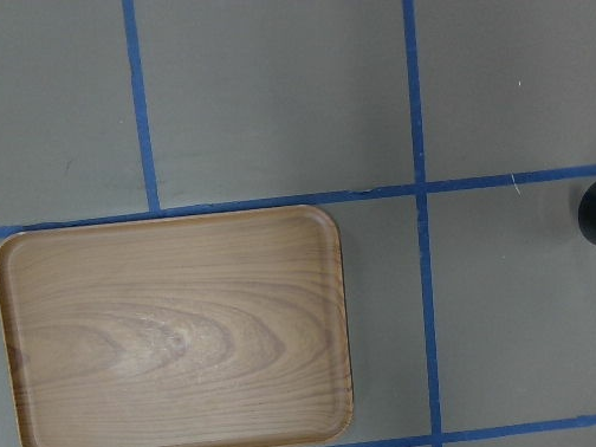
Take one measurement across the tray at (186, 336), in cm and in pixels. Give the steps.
True size ≈ 31.5 cm
Opposite edges: (8, 354), (345, 321)
Size in pixels = √((345 − 8)² + (354 − 321)²) = 339 px
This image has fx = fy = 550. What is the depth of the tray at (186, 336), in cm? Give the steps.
Depth = focal length × true size ÷ size in pixels = 550 × 31.5 ÷ 339 = 51.1 cm
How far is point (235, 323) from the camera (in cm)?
51.2
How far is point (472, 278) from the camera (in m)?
0.517
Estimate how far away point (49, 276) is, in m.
0.500
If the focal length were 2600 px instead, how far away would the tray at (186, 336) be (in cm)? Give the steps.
Depth = focal length × true size ÷ size in pixels = 2600 × 31.5 ÷ 339 = 241.6 cm
